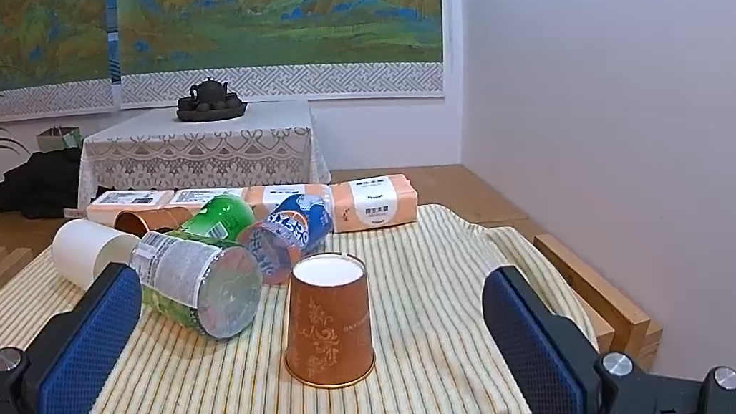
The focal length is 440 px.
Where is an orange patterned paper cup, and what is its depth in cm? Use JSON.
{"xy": [330, 329], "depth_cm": 29.0}
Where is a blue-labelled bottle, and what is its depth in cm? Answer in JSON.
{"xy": [291, 232], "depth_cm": 45.5}
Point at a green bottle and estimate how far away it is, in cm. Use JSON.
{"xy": [219, 218], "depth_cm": 49.1}
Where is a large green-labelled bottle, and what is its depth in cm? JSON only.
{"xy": [197, 282], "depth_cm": 32.3}
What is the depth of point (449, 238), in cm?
52.7
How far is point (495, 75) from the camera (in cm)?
161.7
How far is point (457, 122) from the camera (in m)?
2.01
